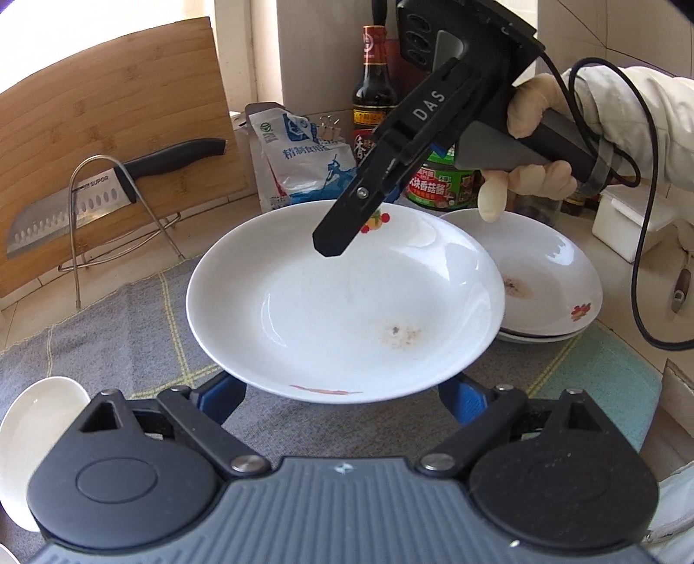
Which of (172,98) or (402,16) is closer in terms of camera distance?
(402,16)

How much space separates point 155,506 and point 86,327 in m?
0.309

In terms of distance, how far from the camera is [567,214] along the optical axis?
0.416 metres

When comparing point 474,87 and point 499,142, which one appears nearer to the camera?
point 474,87

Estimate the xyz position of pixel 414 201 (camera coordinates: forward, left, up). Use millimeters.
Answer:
(422, -96, 121)

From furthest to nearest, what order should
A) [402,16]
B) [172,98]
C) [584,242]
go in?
[584,242]
[172,98]
[402,16]

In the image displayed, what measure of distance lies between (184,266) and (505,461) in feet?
1.139

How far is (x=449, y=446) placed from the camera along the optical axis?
6.6cm

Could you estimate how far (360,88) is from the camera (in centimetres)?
37.1

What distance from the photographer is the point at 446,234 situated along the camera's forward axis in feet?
0.623

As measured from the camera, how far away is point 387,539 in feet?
0.136

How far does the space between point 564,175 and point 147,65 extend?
0.422 m

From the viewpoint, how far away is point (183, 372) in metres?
0.223

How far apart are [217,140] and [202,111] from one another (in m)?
0.051

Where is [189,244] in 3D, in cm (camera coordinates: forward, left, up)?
(36.2, 18.8, 5.7)

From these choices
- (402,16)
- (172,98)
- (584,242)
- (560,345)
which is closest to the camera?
(402,16)

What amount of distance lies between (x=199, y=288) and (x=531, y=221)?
0.326 m

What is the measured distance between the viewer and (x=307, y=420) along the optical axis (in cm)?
19.5

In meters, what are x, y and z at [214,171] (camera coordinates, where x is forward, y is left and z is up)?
(0.329, 0.146, 0.136)

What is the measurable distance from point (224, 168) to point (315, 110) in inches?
7.89

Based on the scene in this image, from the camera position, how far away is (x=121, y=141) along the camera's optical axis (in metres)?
0.266

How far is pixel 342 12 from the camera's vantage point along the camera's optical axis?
0.358 metres

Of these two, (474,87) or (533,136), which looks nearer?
(474,87)
